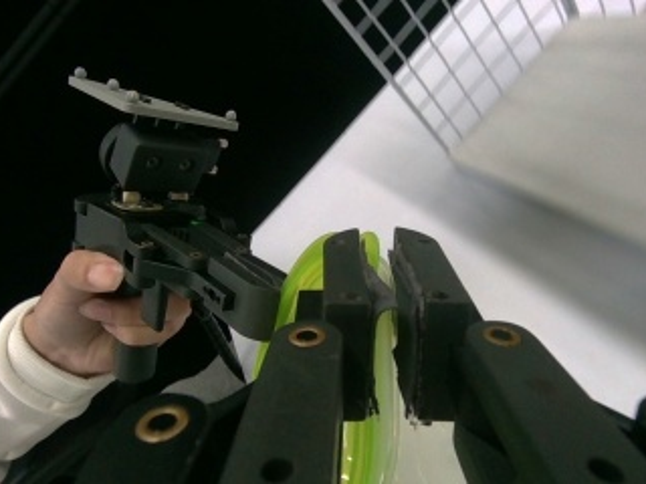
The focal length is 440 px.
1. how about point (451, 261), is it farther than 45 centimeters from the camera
No
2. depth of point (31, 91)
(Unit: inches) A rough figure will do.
Approx. 35 inches
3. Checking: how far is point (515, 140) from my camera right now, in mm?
Approx. 332 millimeters
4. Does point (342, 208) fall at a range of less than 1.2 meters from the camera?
Yes
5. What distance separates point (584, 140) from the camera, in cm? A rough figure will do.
Approx. 29 centimeters
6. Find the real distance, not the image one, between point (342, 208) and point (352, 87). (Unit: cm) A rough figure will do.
Approx. 71 centimeters
